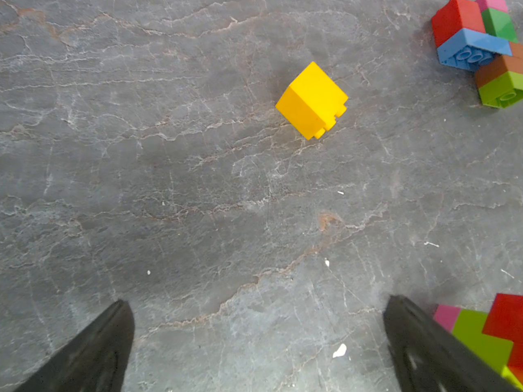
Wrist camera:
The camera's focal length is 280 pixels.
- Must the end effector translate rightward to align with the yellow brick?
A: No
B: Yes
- B
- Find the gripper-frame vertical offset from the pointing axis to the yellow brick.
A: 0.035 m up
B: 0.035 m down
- A
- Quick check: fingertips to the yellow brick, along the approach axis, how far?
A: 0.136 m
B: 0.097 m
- A
